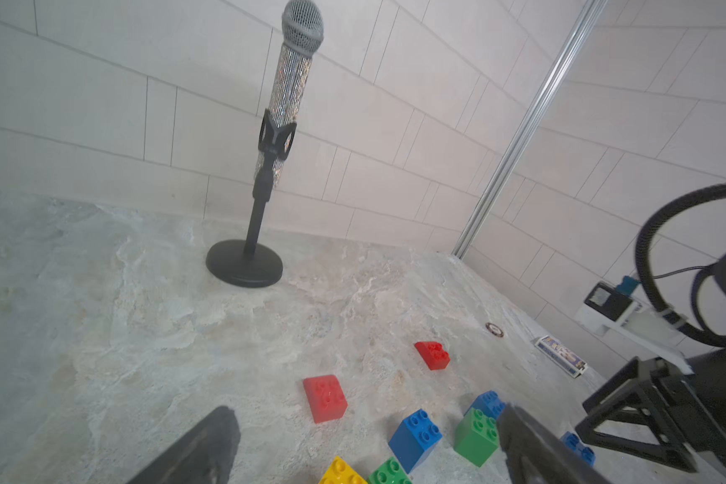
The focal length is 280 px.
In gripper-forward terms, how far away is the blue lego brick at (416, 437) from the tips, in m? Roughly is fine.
It's 0.10 m.
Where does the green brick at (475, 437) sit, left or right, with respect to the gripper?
Right.
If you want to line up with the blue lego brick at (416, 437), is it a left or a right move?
Easy: right.
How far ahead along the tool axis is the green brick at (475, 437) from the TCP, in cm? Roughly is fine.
12 cm ahead.
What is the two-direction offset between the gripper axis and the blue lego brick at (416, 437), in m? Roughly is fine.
Move 0.04 m right and 0.17 m down.
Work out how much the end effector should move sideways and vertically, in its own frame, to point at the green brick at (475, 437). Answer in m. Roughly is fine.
Move 0.11 m right and 0.20 m down.
